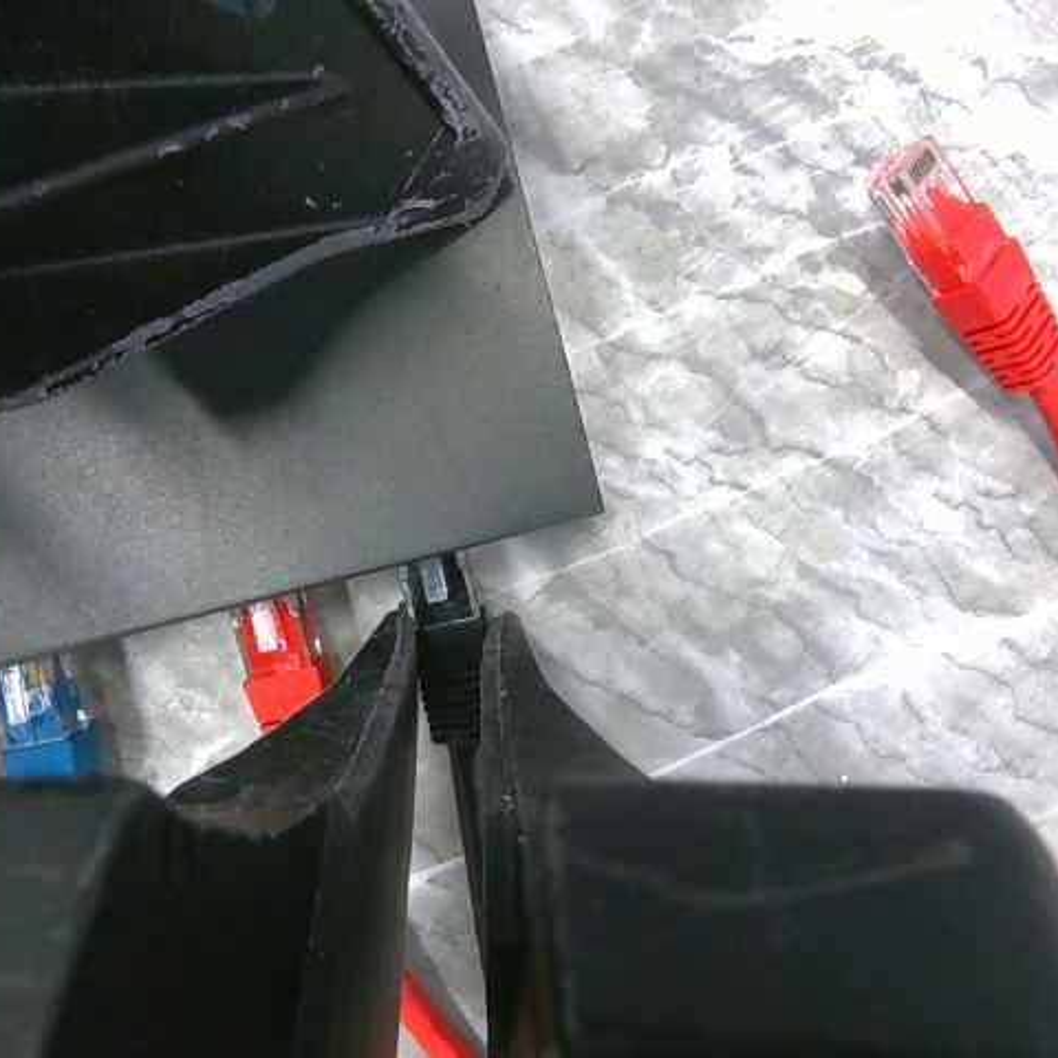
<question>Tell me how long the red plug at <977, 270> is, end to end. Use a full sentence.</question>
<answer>Based on the photo, the length of the red plug at <977, 270> is estimated at 0.045 m.</answer>
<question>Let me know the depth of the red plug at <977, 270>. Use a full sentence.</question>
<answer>From where the picture was taken, the red plug at <977, 270> is about 0.132 m away.</answer>
